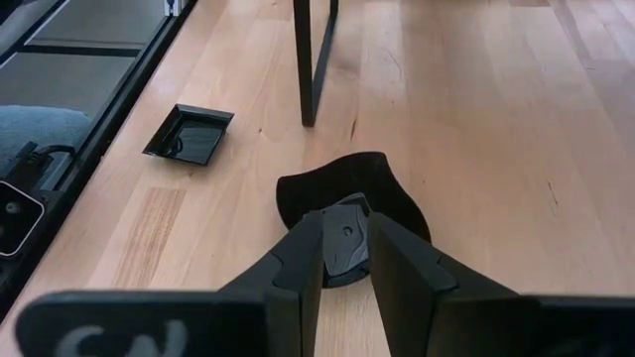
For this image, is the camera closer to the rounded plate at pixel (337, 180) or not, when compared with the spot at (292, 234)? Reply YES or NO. NO.
